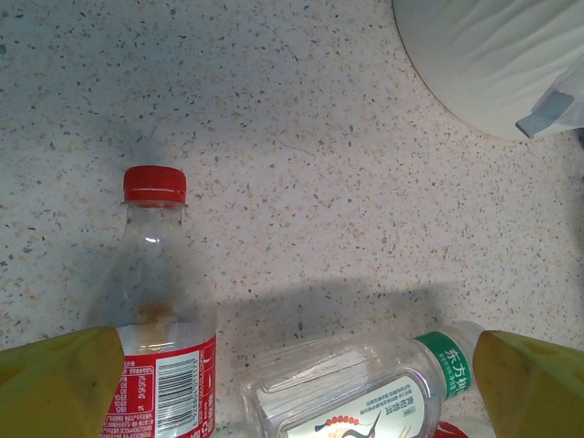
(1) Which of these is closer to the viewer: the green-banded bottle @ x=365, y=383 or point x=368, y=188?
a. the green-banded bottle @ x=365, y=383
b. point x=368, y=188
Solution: a. the green-banded bottle @ x=365, y=383
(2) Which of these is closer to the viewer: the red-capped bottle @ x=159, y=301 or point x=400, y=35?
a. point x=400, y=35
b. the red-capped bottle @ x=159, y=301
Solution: b. the red-capped bottle @ x=159, y=301
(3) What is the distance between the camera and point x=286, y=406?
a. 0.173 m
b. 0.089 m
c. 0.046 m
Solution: a. 0.173 m
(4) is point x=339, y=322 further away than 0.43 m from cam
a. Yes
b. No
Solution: b. No
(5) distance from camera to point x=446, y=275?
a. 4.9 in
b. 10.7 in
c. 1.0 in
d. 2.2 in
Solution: b. 10.7 in
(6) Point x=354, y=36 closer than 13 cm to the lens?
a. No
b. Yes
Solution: a. No
